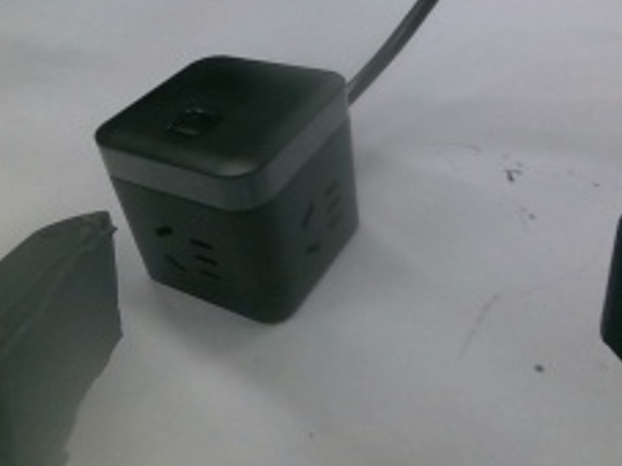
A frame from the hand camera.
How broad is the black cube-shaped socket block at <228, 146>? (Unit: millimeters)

71mm.

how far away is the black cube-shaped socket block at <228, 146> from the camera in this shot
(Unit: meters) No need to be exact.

0.16m.

